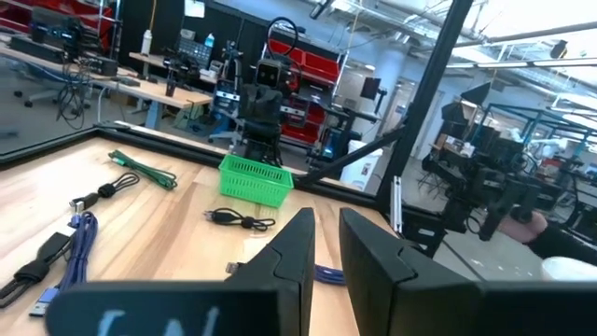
Question: Hey, how wide's the green basket at <256, 182>? No need to be exact.
Answer: around 5 inches

Question: I want to know how far the green basket at <256, 182> is from the camera. No need to be exact.
Answer: around 23 inches

